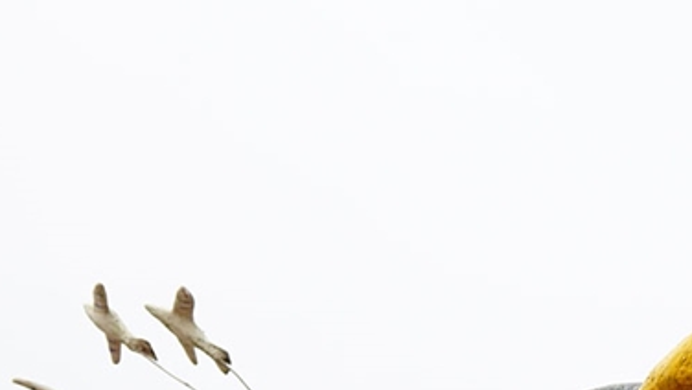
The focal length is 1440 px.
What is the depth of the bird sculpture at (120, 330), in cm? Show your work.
Edges: (93, 285), (154, 361)
Real span ~ 24.8 cm
Span in pixels = sqrt((154 - 93)**2 + (361 - 285)**2) = 97 px
Distance from the camera = focal length * real span / span in pixels = 1440 * 24.8 / 97 = 368.2 cm
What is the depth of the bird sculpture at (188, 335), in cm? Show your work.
Edges: (177, 290), (229, 373)
Real span ~ 24.9 cm
Span in pixels = sqrt((229 - 177)**2 + (373 - 290)**2) = 98 px
Distance from the camera = focal length * real span / span in pixels = 1440 * 24.9 / 98 = 365.9 cm
